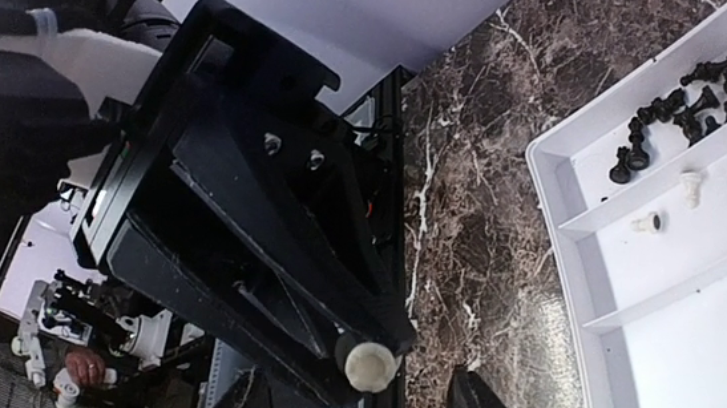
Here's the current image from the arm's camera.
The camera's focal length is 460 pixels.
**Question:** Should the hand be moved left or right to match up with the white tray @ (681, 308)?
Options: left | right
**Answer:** right

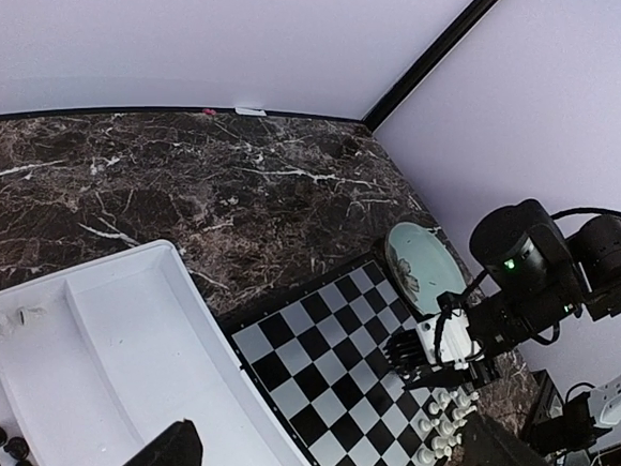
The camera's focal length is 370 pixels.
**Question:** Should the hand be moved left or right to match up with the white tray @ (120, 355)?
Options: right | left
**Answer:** left

